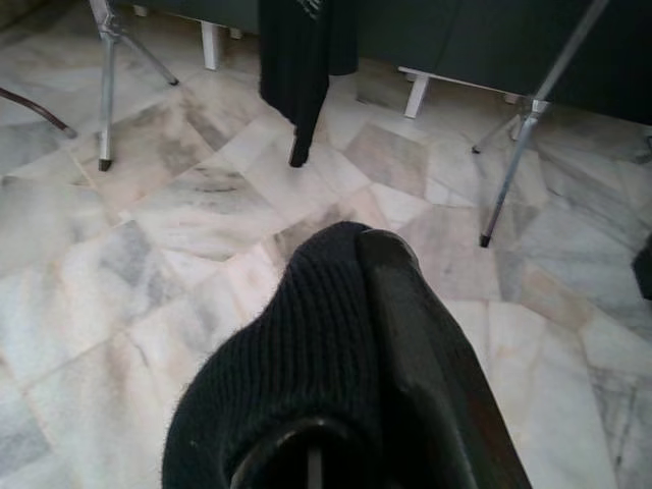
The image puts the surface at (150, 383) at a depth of 81.8 cm.
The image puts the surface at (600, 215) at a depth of 125.3 cm.
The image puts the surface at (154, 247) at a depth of 99.3 cm.
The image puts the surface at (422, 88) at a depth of 129.0 cm.
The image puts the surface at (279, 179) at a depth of 116.3 cm.
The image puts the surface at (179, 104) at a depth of 129.8 cm.
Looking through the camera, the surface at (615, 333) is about 102.1 cm away.
